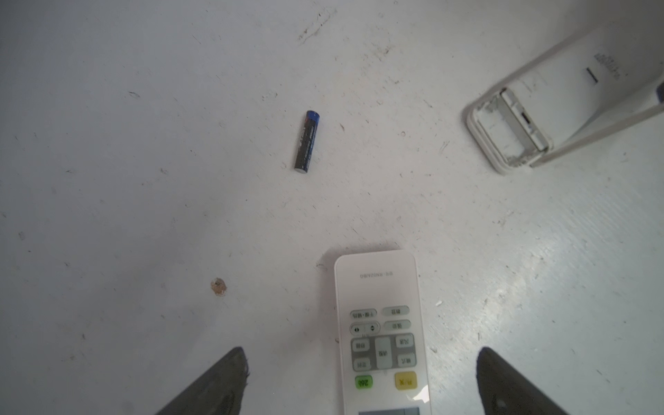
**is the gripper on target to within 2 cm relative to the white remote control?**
No.

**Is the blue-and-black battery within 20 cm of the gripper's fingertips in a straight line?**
Yes.

